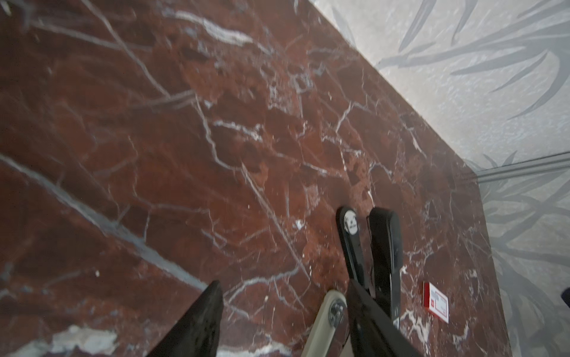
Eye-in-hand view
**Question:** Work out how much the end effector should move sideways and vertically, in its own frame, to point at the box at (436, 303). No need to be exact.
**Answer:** right by 27 centimeters / down by 25 centimeters

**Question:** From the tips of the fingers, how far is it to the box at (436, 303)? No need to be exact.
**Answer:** about 40 centimeters

